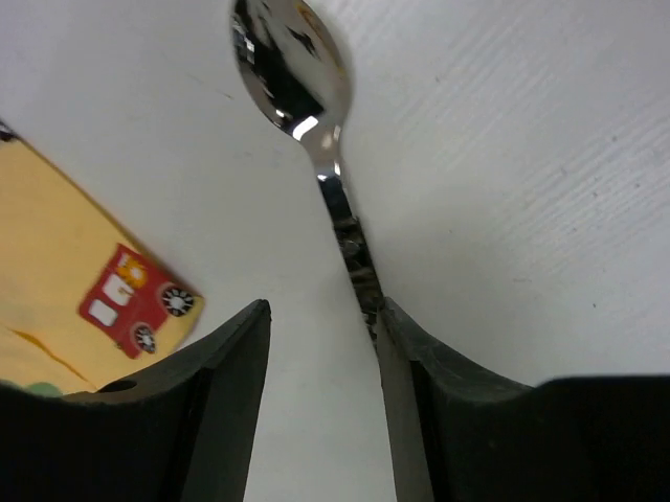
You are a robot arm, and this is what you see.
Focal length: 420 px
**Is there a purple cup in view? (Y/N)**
N

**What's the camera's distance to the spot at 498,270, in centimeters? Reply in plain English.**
The camera is 19 cm from the spot at 498,270.

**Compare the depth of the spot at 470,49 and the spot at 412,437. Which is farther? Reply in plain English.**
That's the spot at 470,49.

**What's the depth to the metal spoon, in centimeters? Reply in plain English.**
That's 17 cm.

